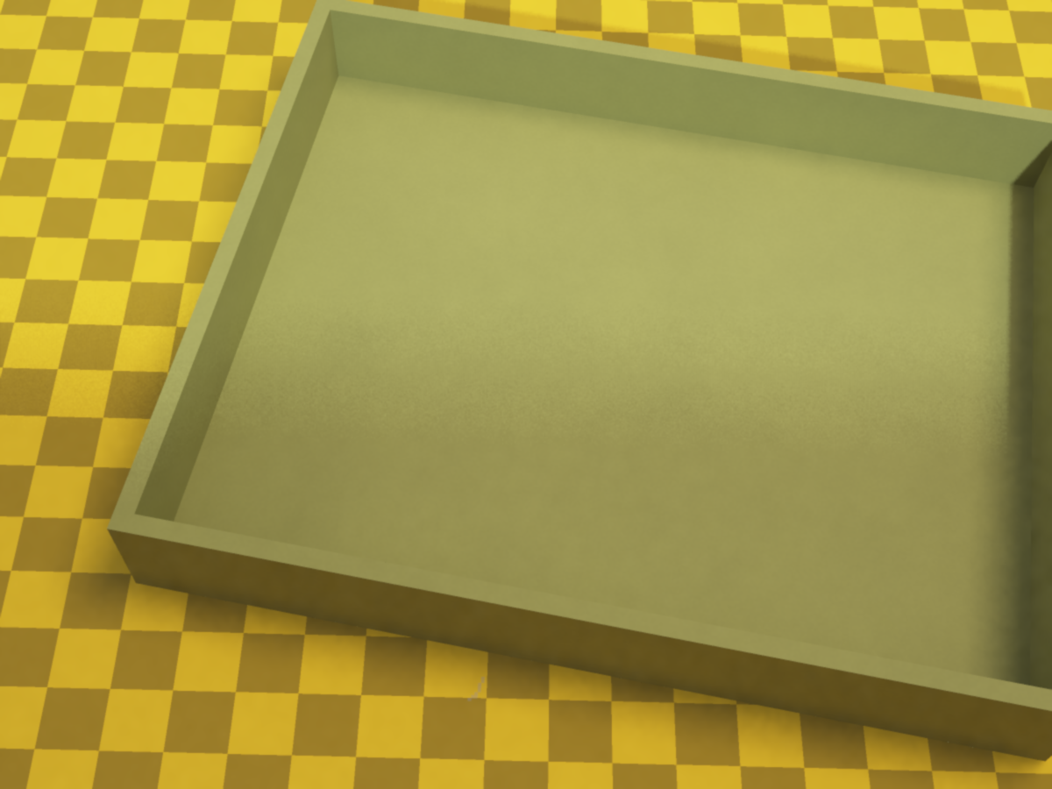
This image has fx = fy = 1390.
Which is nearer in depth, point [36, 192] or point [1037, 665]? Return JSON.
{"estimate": "point [1037, 665]"}
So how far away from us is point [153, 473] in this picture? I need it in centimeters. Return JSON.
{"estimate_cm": 27.7}
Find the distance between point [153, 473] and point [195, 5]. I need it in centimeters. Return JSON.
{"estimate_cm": 16.0}
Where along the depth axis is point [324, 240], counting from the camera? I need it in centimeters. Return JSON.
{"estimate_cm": 33.4}
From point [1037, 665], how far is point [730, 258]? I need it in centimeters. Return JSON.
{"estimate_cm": 11.6}
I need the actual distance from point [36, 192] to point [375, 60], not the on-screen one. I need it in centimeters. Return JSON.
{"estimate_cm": 9.0}
